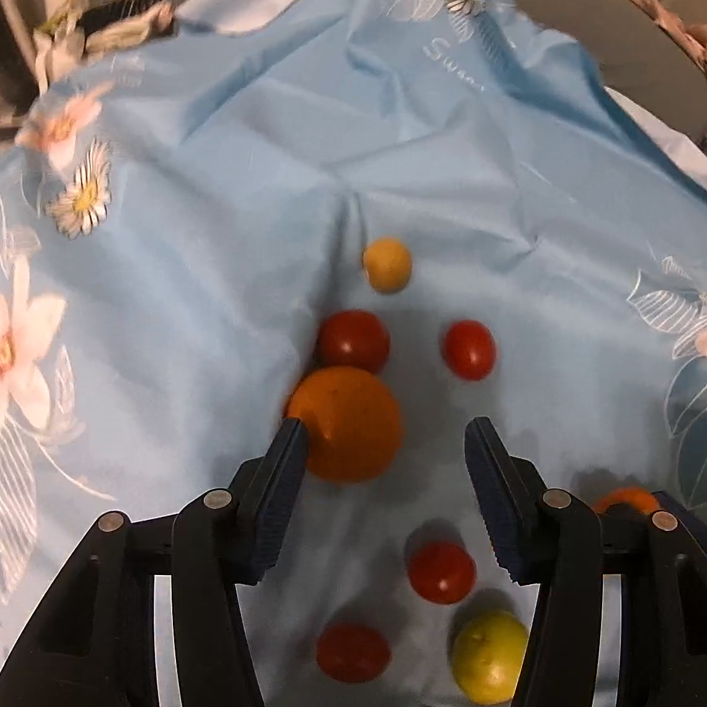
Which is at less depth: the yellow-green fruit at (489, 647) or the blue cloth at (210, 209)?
the yellow-green fruit
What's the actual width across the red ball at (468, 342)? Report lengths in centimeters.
2.6 centimeters
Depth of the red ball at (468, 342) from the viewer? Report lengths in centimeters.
17.5 centimeters
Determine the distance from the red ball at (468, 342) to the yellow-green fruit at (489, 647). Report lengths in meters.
0.136 meters
